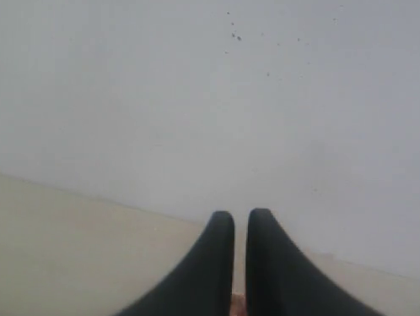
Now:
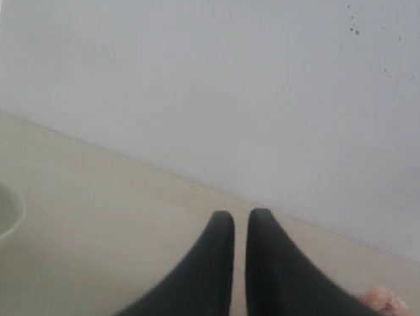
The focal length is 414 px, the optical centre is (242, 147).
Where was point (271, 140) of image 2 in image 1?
[165, 150]
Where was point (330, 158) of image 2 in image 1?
[224, 164]
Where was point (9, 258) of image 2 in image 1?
out of view
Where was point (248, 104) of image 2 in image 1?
[138, 115]
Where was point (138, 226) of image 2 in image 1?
[19, 254]
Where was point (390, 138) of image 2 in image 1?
[278, 141]
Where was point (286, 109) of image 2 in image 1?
[178, 118]
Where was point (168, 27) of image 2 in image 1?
[44, 37]
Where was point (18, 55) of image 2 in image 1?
out of view
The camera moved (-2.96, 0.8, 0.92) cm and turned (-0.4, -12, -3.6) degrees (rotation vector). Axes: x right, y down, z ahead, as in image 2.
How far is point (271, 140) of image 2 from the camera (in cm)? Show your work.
Same point in image 1: (165, 150)
Lens distortion: small
Without the rotation = (165, 150) rotated by (0.4, 12, 3.6) degrees = (253, 145)
Parallax in x = 253 - 271 = -18 px
Pixels from centre = 253 - 242 = 11 px
Depth = (focal length * move right - pixels from centre * move ahead) / parallax = (414 * (-2.96) - 11 * 0.92) / (-18) = (-1225.44 - 10.12) / (-18) = -1235.56 / (-18) = 68.6 cm
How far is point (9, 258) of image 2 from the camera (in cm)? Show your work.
Same point in image 1: out of view, so can't triangulate
Depth: about 41.3 cm
